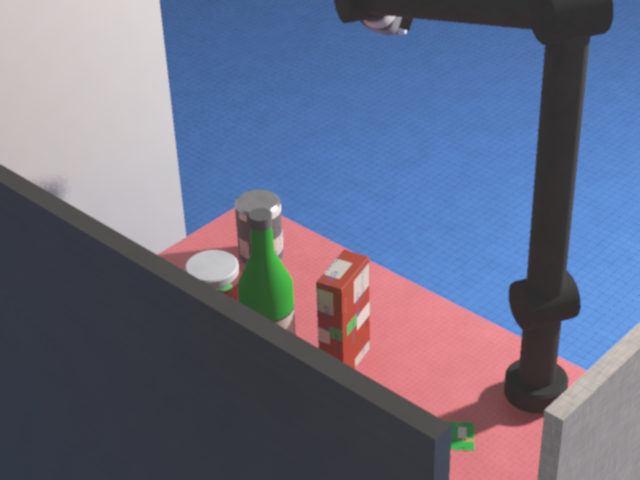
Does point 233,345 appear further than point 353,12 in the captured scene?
No

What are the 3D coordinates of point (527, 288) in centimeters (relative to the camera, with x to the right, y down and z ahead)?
(27.3, 6.4, 163.1)

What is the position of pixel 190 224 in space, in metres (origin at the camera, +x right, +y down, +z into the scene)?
(-0.362, -0.043, 3.460)

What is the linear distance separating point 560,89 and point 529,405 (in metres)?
0.486

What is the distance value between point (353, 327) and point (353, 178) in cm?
188.1

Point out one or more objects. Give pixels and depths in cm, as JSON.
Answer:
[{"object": "box", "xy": [344, 308], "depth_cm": 172.1}]

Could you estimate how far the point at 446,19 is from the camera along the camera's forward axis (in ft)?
5.146

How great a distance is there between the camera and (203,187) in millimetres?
3611

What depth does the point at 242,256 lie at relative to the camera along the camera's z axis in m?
2.023

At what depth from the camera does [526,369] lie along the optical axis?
5.621 feet

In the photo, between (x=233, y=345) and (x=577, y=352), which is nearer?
(x=233, y=345)

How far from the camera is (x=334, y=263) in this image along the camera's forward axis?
1743mm

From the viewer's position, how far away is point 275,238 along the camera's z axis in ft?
6.559

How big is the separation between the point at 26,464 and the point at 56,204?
1.554 ft

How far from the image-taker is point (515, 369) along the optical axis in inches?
69.08

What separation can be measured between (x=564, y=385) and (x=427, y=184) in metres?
1.898

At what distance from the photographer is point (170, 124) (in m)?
2.263

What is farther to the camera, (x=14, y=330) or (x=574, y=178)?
(x=574, y=178)
